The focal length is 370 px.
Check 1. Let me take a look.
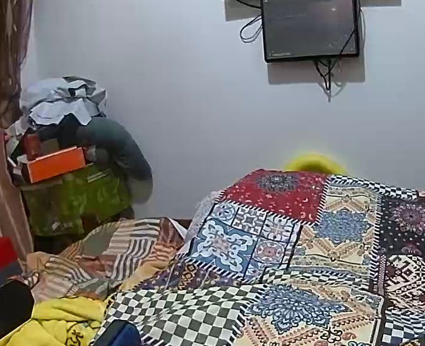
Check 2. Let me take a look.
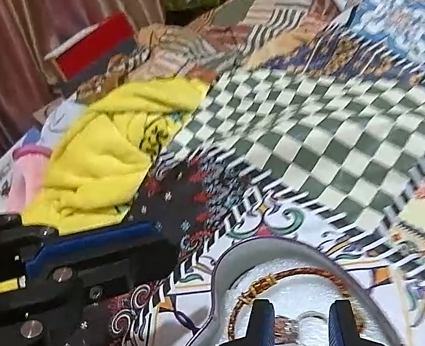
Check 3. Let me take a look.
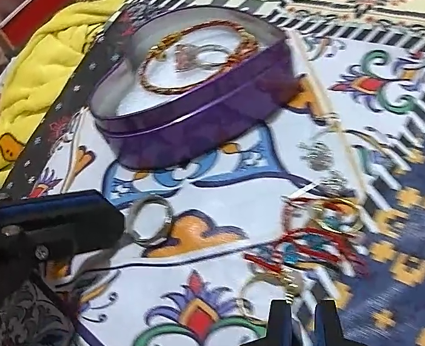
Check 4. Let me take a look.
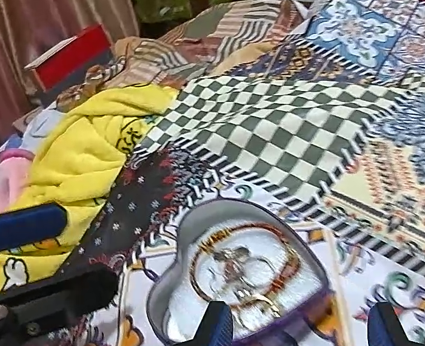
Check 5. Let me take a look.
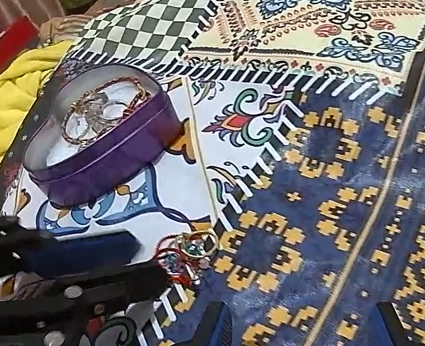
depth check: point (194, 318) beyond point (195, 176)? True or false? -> false
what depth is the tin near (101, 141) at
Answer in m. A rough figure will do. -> 0.2 m
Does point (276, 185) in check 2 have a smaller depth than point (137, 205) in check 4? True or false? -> true
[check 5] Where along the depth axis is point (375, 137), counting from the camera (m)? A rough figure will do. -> 0.2 m
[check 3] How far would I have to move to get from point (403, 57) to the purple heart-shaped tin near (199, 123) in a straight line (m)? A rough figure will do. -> 0.1 m
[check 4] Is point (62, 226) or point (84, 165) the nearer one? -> point (62, 226)
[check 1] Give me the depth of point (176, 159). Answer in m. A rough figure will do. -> 1.9 m
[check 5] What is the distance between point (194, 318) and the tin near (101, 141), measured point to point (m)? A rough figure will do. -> 0.1 m
